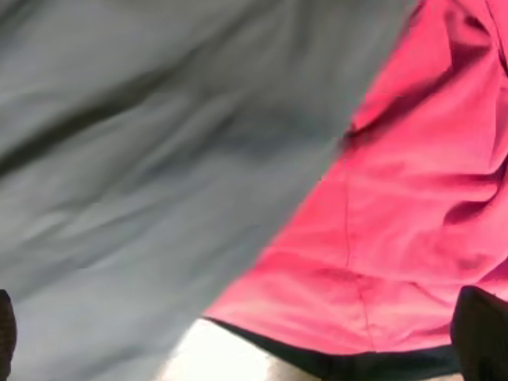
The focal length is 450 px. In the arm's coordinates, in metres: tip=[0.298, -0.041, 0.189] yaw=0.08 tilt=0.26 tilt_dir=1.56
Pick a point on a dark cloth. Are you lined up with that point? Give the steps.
Dark cloth: at (63, 152)
Spot straight below the gripper: (224, 170)
Offset right in the picture ≈ -0.100 m
Offset up in the picture ≈ 0.009 m
Picture right, in the arm's axes = (cos(yaw), sin(yaw)) = (cos(0.08), sin(0.08)) = (0.997, 0.080)
Picture up, in the arm's axes = (-sin(yaw), cos(yaw)) = (-0.080, 0.997)
Move = offset right × picture right + offset up × picture up = -0.100 × (0.997, 0.080) + 0.009 × (-0.080, 0.997) = (-0.100, 0.001) m
Target = tip + move = (0.298, -0.041) + (-0.100, 0.001) = (0.198, -0.040) m
Distance to move = √((-0.100)² + 0.001²) = 0.100 m
Lined up (within 0.02 m)? 0.100 ≥ 0.02, so no
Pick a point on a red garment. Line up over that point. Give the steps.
Red garment: at (488, 187)
Spot straight below the gripper: (224, 170)
Offset right in the picture ≈ 0.157 m
Offset up in the picture ≈ -0.009 m
Picture right, in the arm's axes = (cos(yaw), sin(yaw)) = (cos(0.08), sin(0.08)) = (0.997, 0.080)
Picture up, in the arm's axes = (-sin(yaw), cos(yaw)) = (-0.080, 0.997)
Move = offset right × picture right + offset up × picture up = 0.157 × (0.997, 0.080) + (-0.009) × (-0.080, 0.997) = (0.157, 0.004) m
Target = tip + move = (0.298, -0.041) + (0.157, 0.004) = (0.455, -0.037) m
Distance to move = √(0.157² + 0.004²) = 0.157 m
Lined up before moving (within 0.02 m)? 0.157 ≥ 0.02, so no
